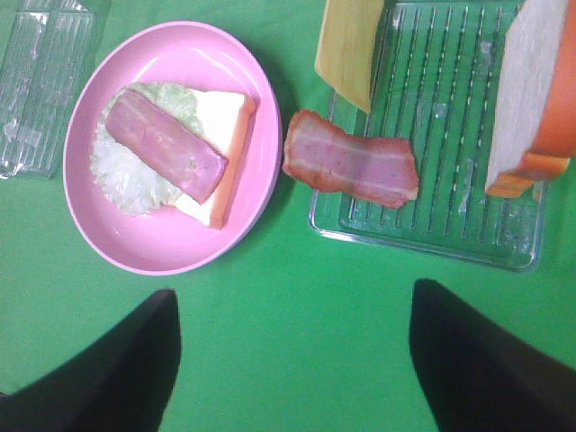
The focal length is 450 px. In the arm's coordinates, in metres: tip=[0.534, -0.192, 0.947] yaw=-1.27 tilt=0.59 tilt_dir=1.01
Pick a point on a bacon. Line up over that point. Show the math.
Bacon: at (327, 157)
Going straight down, the gripper lands at: (400, 265)
Gap right in the picture ~ -0.040 m
Gap up in the picture ~ 0.072 m
Picture right, in the arm's axes = (cos(yaw), sin(yaw)) = (cos(-1.27), sin(-1.27)) = (0.296, -0.955)
Picture up, in the arm's axes = (-sin(yaw), cos(yaw)) = (0.955, 0.296)
Move = gap right * picture right + gap up * picture up = -0.040 * (0.296, -0.955) + 0.072 * (0.955, 0.296) = (0.057, 0.060) m
New position = tip + move = (0.534, -0.192) + (0.057, 0.060) = (0.591, -0.132) m
Distance to move = sqrt(0.057**2 + 0.060**2) = 0.083 m
Lined up before the move (within 0.02 m)? 0.083 >= 0.02, so no
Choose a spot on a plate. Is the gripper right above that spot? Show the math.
Plate: at (194, 54)
Going straight down, the gripper lands at: (400, 265)
Gap right in the picture ~ -0.178 m
Gap up in the picture ~ 0.179 m
Picture right, in the arm's axes = (cos(yaw), sin(yaw)) = (cos(-1.27), sin(-1.27)) = (0.296, -0.955)
Picture up, in the arm's axes = (-sin(yaw), cos(yaw)) = (0.955, 0.296)
Move = gap right * picture right + gap up * picture up = -0.178 * (0.296, -0.955) + 0.179 * (0.955, 0.296) = (0.118, 0.223) m
New position = tip + move = (0.534, -0.192) + (0.118, 0.223) = (0.652, 0.031) m
Distance to move = sqrt(0.118**2 + 0.223**2) = 0.252 m
Lined up (within 0.02 m)? 0.252 >= 0.02, so no
